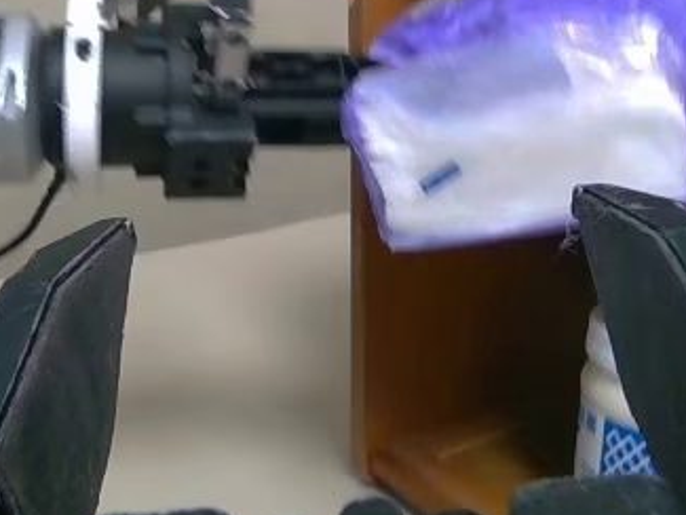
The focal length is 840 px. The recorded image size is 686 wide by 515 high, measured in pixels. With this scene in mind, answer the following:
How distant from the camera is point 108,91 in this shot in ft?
0.813

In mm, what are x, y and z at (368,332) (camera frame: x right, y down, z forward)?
(11, 32, 365)

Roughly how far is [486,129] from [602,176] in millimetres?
31

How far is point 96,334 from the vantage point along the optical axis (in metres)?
0.092

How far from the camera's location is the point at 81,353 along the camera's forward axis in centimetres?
8.6

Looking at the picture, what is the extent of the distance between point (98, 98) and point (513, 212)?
0.420 ft

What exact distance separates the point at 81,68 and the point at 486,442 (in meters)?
0.263

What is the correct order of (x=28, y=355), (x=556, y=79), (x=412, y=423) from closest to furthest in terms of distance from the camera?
(x=28, y=355), (x=556, y=79), (x=412, y=423)

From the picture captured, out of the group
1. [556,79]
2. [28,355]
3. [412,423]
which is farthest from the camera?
[412,423]

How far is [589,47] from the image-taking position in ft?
0.701

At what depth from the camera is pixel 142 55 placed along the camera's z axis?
252 mm

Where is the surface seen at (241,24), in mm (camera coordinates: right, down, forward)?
(-33, -76, 262)

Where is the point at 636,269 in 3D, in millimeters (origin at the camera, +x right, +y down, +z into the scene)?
(32, 1, 94)

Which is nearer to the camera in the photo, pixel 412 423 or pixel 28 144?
pixel 28 144

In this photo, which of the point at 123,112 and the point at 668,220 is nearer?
the point at 668,220

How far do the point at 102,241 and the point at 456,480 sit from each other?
0.988 ft

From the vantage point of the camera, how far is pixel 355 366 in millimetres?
373

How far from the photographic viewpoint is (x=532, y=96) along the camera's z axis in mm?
217

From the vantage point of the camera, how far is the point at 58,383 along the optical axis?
7.9 centimetres

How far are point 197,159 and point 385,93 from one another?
0.216ft

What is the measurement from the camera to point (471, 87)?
8.76 inches

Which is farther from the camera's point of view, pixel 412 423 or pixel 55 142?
pixel 412 423

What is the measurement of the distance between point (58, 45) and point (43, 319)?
0.193m
